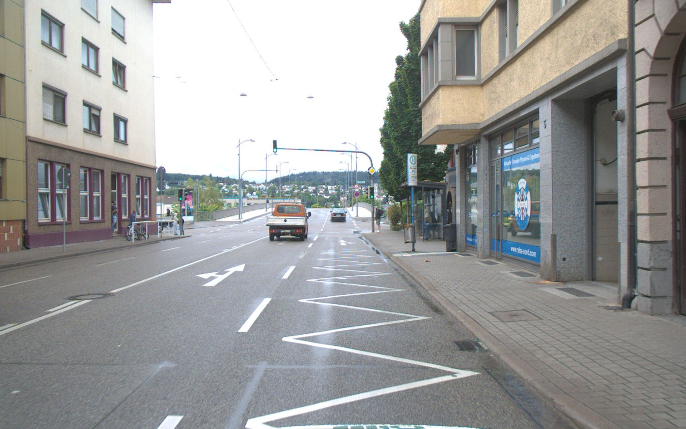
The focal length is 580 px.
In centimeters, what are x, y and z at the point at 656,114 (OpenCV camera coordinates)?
(415, -124, 778)

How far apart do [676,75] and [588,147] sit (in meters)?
3.62

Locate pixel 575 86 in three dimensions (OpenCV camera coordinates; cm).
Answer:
(405, -211, 1027)

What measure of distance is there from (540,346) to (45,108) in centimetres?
2488

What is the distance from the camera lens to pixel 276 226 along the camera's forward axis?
30.2m

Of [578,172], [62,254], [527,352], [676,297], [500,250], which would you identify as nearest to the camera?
[527,352]

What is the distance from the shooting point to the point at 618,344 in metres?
6.38

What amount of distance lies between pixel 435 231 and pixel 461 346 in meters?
21.4

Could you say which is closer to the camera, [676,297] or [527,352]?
[527,352]

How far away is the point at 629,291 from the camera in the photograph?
8476mm

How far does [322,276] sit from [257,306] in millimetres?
4438

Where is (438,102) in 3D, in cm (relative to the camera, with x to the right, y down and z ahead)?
(269, -309, 1727)

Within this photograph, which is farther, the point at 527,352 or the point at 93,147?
the point at 93,147

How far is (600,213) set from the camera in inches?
448

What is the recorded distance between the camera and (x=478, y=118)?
54.6ft

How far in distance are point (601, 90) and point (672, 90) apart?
2.86 metres

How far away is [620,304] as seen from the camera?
8504mm

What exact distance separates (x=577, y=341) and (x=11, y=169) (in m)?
22.5

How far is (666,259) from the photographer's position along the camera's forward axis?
778cm

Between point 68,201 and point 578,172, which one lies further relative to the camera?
point 68,201

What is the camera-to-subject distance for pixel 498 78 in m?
15.2

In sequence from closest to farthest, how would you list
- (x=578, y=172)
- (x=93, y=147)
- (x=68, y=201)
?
(x=578, y=172), (x=68, y=201), (x=93, y=147)

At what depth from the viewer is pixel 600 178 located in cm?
1139
